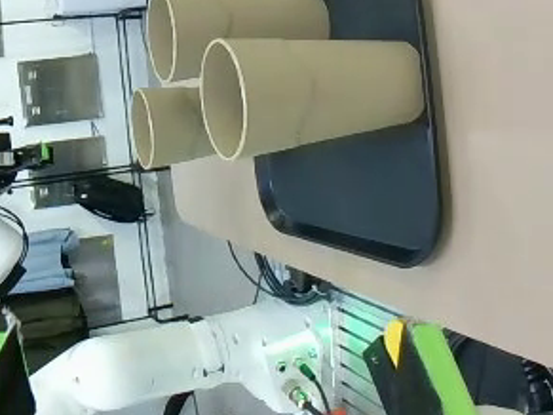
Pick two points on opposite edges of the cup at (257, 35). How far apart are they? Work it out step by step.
Actual size ~ 17.0 cm
Edge pixels: (147, 35), (327, 35)
Apparent size = 327 - 147 = 180 px
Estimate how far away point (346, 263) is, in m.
0.658
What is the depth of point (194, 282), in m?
4.132
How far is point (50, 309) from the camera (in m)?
4.030
